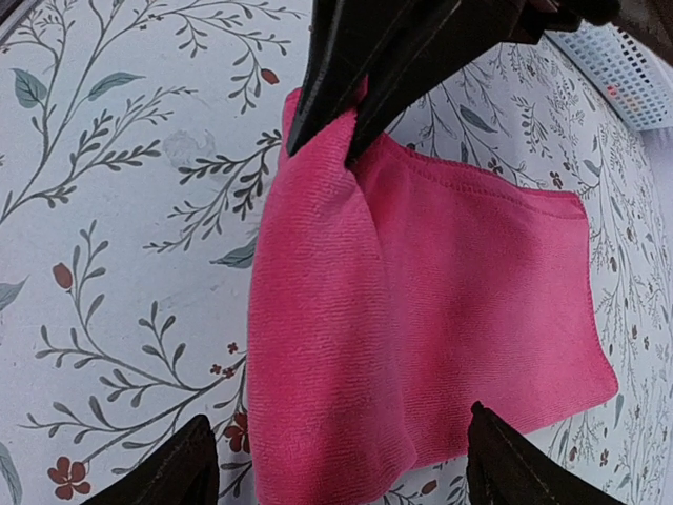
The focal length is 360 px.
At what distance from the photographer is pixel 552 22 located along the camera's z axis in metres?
0.091

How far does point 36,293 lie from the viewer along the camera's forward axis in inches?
4.00

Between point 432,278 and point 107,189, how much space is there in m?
0.143

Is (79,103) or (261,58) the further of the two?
(261,58)

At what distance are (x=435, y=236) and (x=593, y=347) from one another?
147 mm

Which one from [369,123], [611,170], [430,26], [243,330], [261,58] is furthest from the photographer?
[611,170]

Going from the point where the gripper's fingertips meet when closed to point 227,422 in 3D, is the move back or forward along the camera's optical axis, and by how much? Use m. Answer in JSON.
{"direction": "forward", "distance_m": 0.026}

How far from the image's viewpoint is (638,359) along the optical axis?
254 millimetres

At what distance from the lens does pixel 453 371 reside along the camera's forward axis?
0.144 meters

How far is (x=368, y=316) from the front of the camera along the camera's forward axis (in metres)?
0.098

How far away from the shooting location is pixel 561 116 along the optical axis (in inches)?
11.33

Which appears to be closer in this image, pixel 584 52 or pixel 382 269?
pixel 382 269

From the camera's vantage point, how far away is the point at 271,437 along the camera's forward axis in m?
0.086

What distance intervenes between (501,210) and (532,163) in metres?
0.091

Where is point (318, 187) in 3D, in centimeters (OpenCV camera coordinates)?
(-0.6, -1.7, 9.8)

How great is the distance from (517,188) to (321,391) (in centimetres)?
17.7

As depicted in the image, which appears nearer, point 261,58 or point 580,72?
point 261,58

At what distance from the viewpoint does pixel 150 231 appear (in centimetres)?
12.6

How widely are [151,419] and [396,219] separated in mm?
127

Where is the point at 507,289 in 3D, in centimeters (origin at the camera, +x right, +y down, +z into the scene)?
(8.7, 2.0, 17.0)

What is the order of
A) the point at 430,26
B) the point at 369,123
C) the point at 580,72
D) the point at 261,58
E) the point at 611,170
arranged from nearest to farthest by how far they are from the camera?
the point at 430,26 < the point at 369,123 < the point at 261,58 < the point at 611,170 < the point at 580,72

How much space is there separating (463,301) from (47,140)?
0.659 feet

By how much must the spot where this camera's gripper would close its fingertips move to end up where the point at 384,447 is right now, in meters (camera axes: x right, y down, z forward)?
(0.012, 0.006, 0.001)

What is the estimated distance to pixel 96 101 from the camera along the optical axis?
127mm

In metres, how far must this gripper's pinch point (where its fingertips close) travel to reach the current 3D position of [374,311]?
0.037

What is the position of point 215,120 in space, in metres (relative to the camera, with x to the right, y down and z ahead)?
(-0.055, -0.058, 0.148)

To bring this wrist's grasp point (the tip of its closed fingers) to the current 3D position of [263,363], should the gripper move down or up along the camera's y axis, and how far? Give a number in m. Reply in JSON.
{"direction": "up", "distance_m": 0.022}
